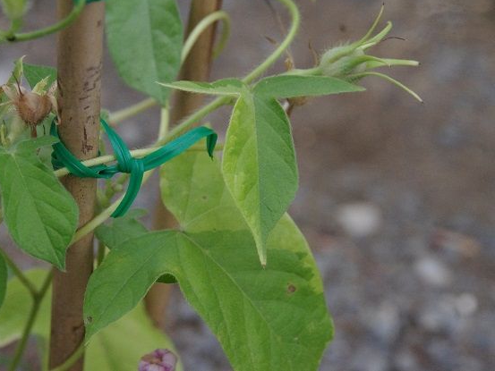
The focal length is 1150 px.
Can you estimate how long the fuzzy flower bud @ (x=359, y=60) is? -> 1.4 inches
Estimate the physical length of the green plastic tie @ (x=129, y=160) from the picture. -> 1.7 inches
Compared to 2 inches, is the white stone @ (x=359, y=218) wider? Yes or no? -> No
